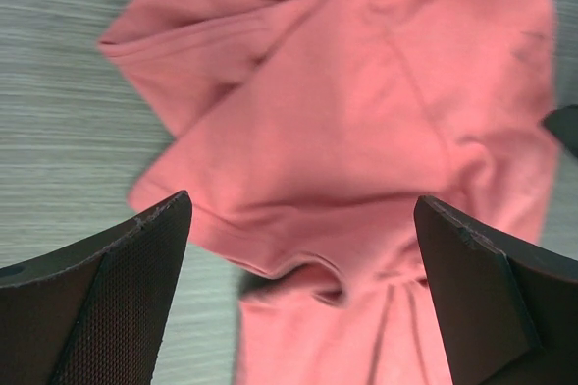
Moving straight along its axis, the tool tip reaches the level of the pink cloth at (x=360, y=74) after 108 millimeters.
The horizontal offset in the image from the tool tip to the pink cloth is 32 millimeters to the right.
